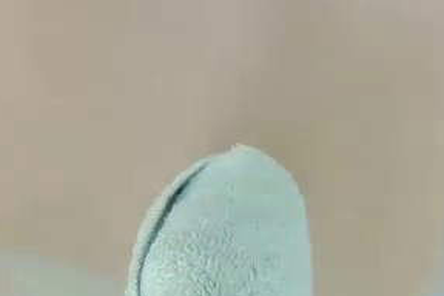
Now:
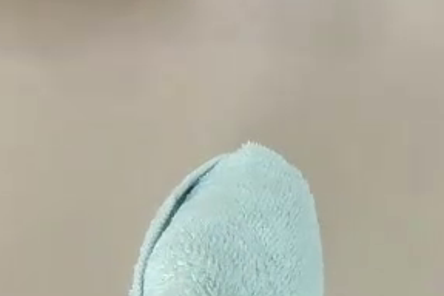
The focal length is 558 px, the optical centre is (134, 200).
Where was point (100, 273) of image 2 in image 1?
[44, 200]
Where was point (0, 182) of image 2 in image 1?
out of view
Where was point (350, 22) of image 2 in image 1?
out of view
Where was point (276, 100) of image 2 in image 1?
[235, 15]
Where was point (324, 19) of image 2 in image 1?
out of view
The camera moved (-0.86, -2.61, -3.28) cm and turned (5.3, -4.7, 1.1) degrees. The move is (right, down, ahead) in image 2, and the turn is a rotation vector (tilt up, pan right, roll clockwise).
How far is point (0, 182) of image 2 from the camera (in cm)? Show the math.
Match in image 1: out of view, so can't triangulate
Estimated depth ≈ 60.6 cm
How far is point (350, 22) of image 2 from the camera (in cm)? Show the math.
Match in image 1: out of view, so can't triangulate
Estimated depth ≈ 42.8 cm
